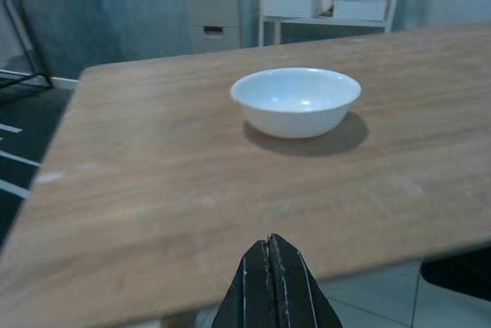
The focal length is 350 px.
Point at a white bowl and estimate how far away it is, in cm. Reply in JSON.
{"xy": [288, 103], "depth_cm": 43.7}
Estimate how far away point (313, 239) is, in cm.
25.0
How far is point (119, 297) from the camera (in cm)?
21.8
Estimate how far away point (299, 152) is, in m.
0.352
